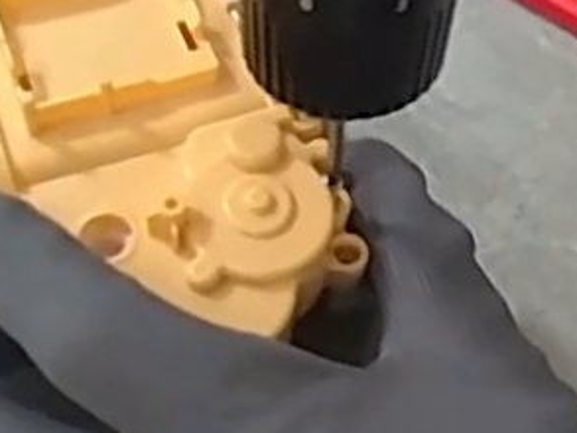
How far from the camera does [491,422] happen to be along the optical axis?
194 millimetres

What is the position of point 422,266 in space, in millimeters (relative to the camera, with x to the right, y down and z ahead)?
(25, 9, 216)

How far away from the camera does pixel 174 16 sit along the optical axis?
0.242 meters

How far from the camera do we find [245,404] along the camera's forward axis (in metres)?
0.184

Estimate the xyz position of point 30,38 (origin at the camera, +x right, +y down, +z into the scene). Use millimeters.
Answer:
(-54, -37, 236)

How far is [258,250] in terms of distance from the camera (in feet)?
0.667

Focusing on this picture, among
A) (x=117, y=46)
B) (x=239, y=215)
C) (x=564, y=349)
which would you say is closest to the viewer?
(x=239, y=215)

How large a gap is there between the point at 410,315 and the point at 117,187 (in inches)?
2.42

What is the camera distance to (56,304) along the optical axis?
18.4cm

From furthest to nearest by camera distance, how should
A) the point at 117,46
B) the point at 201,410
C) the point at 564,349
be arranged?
the point at 564,349, the point at 117,46, the point at 201,410

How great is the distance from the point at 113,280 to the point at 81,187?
0.037 meters

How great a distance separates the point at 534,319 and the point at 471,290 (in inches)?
2.57

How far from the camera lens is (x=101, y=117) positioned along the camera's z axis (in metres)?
0.225

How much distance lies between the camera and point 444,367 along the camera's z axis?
20.1 cm

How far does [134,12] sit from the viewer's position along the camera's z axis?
0.794 ft

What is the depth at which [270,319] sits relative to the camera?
0.660 feet

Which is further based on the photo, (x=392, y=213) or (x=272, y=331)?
(x=392, y=213)

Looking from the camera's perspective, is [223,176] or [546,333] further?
[546,333]

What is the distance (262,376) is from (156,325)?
1.9 cm

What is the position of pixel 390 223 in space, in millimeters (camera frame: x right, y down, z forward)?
(20, 1, 222)

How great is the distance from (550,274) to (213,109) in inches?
3.91

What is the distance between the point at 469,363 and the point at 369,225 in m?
0.035

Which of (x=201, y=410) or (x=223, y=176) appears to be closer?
(x=201, y=410)
